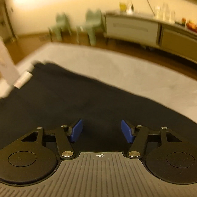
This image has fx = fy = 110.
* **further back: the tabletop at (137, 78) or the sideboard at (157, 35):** sideboard
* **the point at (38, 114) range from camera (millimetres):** 161
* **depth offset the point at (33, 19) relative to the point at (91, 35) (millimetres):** 636
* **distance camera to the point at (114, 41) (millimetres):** 1387
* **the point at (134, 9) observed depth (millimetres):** 1018
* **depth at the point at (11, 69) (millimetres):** 302
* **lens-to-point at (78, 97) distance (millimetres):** 177
